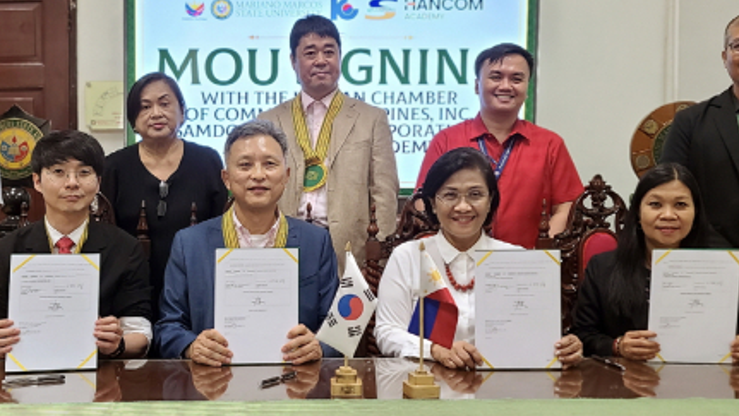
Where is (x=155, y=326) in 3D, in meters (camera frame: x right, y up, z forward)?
(-0.61, -0.33, 2.32)

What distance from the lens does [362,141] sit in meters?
3.30

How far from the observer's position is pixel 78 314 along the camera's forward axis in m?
1.98

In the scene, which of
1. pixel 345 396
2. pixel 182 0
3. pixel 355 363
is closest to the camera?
pixel 345 396

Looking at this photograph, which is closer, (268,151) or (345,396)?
(345,396)

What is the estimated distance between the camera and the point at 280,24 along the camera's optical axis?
14.4 ft

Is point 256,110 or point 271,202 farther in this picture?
point 256,110

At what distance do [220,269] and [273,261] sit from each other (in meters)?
0.13

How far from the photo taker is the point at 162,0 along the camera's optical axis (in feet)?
14.2

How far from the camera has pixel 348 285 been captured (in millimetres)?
1900

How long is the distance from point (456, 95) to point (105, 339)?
2836 millimetres

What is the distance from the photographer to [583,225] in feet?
9.43

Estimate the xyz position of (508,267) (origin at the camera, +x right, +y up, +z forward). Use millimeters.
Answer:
(342, -148, 2055)

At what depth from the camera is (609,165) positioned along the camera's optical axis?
15.1 ft

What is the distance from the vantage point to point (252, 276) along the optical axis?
6.72 ft

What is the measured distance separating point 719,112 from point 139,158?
6.85ft

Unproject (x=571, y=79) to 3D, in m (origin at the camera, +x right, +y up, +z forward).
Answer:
(1.10, 0.70, 4.57)

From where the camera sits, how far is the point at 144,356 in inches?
91.4

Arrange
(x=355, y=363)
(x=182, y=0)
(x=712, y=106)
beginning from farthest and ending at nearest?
(x=182, y=0)
(x=712, y=106)
(x=355, y=363)

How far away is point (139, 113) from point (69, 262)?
1172 millimetres

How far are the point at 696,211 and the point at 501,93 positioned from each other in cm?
103

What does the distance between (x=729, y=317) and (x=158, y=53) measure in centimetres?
318
